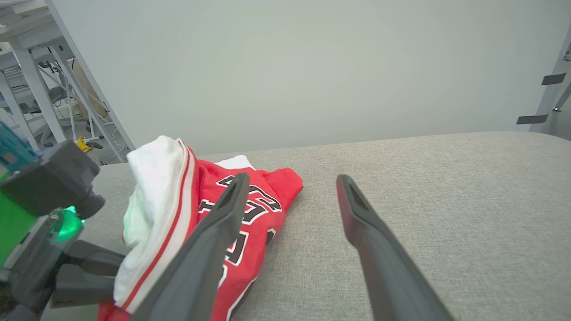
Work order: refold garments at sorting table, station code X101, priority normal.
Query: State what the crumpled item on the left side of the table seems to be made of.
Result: It seems to be made of soft fabric.
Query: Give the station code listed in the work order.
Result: X101
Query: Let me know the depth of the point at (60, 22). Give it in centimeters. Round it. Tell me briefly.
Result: The point at (60, 22) appears at a camera distance of 57cm.
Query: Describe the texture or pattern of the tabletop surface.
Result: It is grey with a fine, speckled texture.
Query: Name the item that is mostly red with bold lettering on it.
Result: A piece of clothing, like a jersey
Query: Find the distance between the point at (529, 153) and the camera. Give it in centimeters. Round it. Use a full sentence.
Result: The distance between the camera and the point at (529, 153) comes out to 28cm.
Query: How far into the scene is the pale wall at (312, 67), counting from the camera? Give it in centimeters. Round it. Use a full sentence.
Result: Along the camera's viewing axis, the pale wall at (312, 67) is 51cm out.
